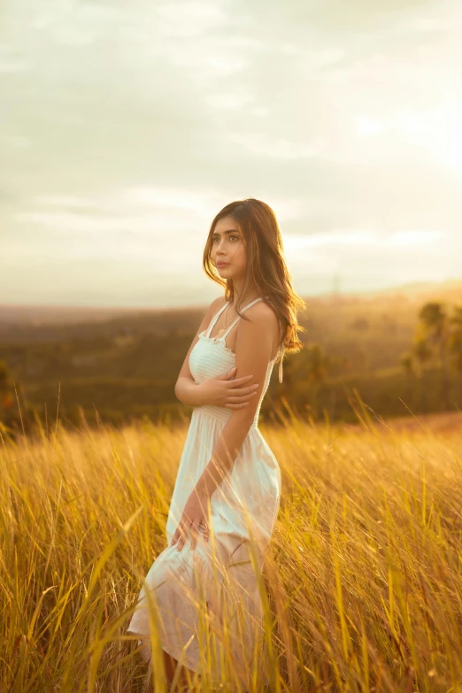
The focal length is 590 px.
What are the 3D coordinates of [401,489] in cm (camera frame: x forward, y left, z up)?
(297, -86, -72)

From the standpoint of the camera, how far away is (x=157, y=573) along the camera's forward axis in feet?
7.11

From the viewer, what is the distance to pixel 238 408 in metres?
2.41

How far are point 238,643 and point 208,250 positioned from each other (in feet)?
5.86

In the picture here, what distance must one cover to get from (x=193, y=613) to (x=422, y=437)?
4273 mm

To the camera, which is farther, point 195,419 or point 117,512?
point 117,512

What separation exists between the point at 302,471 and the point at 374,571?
1.54m

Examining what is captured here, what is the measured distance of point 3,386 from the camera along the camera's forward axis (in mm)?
33406

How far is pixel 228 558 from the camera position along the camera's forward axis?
7.47ft

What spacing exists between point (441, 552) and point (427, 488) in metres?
1.14

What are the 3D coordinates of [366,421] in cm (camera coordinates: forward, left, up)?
(380, -88, -49)

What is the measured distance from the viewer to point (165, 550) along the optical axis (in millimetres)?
2291

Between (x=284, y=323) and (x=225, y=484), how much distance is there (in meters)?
0.73

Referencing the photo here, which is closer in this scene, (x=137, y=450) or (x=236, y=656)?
(x=236, y=656)

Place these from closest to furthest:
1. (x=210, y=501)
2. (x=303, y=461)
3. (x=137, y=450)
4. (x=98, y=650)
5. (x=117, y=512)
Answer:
(x=98, y=650) → (x=210, y=501) → (x=117, y=512) → (x=303, y=461) → (x=137, y=450)

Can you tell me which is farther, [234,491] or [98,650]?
[234,491]

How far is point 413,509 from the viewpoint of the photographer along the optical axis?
283cm

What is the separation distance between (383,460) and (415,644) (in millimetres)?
2027

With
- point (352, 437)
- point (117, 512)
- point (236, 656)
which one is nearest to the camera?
point (236, 656)

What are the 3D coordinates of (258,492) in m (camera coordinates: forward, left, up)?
(2.48, -0.12, -0.61)

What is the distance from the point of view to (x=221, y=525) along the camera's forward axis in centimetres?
230

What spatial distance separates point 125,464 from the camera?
3912 millimetres

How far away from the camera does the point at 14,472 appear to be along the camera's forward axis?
12.4 ft
